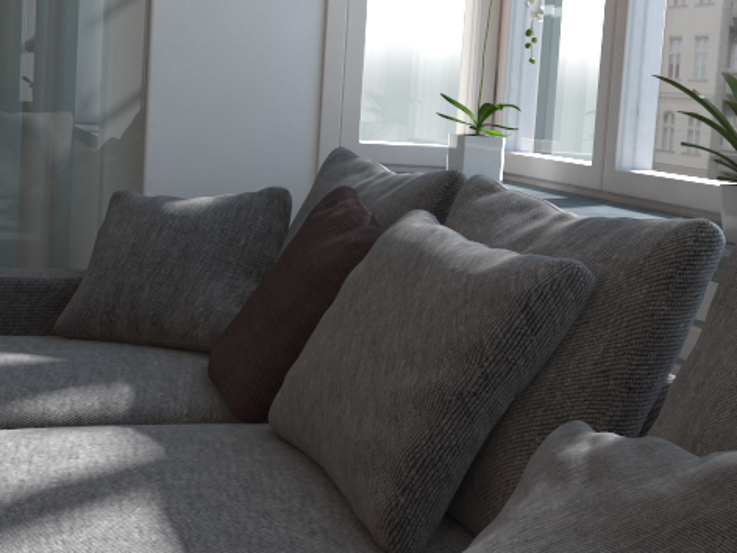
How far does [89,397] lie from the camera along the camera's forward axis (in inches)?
99.7

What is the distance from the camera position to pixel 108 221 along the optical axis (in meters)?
3.19

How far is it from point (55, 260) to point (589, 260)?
199 centimetres

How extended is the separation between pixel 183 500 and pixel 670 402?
2.38ft

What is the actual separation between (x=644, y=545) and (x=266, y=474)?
95 centimetres

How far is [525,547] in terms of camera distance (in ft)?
4.22

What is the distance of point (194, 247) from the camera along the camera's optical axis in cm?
305

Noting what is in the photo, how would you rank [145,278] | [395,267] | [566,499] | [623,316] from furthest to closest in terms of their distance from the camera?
[145,278] > [395,267] > [623,316] > [566,499]

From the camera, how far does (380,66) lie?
31.0 m

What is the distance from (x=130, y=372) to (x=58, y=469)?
2.24ft

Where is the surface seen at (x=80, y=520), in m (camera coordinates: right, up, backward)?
(-0.37, -0.32, -1.82)

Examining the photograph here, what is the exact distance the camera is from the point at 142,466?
2.07m

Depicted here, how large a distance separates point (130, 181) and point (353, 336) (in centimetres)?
159

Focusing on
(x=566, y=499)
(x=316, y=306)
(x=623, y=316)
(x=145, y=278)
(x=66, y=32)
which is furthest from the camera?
(x=66, y=32)

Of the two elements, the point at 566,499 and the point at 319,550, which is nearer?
the point at 566,499

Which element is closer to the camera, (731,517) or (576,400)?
(731,517)

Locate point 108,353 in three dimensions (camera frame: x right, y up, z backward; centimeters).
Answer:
(-54, -16, -289)

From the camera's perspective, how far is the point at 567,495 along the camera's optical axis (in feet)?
4.40

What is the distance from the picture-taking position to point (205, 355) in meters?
2.94

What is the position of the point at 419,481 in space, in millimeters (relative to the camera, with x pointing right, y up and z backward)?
(65, -260, -1752)

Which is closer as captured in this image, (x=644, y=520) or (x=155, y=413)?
(x=644, y=520)

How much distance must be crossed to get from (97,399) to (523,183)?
145cm

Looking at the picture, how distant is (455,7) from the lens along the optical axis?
103 feet
